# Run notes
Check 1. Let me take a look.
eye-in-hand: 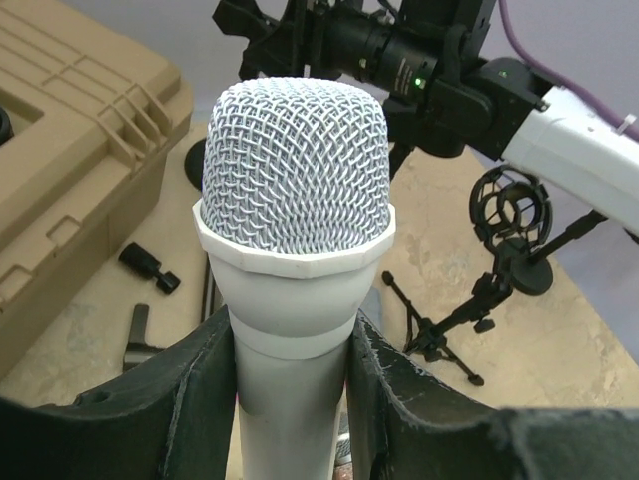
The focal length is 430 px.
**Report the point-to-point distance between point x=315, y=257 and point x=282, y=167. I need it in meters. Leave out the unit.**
0.020

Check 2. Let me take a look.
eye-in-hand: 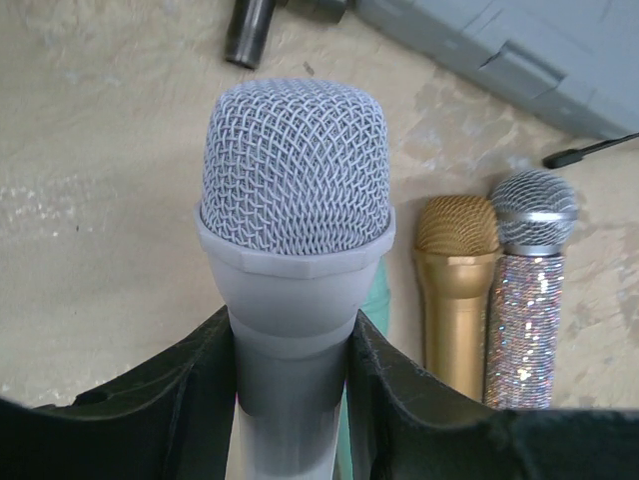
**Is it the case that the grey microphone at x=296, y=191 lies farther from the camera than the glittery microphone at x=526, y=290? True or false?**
false

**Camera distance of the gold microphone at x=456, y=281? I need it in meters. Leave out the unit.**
0.237

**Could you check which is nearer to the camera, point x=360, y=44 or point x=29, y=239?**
point x=29, y=239

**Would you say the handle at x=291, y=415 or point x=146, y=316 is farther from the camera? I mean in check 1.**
point x=146, y=316

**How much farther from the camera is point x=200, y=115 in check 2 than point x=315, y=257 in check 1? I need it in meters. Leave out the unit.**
0.132

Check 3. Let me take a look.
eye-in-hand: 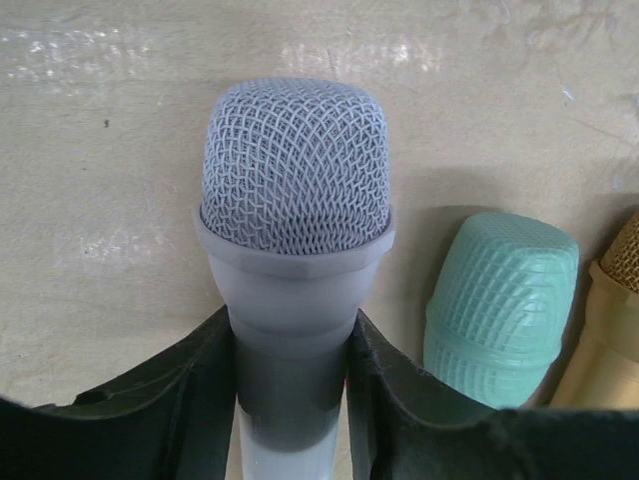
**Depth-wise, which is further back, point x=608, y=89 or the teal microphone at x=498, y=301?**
point x=608, y=89

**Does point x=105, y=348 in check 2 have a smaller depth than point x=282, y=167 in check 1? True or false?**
false

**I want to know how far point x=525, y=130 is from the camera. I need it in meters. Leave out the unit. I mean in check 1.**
0.331

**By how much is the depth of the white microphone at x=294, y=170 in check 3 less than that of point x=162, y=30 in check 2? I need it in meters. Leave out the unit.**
0.123

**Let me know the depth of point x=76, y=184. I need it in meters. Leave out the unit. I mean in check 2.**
0.208

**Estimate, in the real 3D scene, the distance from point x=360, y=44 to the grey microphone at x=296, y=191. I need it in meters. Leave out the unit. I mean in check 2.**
0.186

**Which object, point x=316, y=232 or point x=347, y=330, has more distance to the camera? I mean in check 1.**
point x=347, y=330

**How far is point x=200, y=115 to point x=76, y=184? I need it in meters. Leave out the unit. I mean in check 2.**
0.070

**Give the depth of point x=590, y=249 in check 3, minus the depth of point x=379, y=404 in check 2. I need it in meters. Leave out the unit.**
0.101

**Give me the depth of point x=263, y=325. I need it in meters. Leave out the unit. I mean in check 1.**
0.102

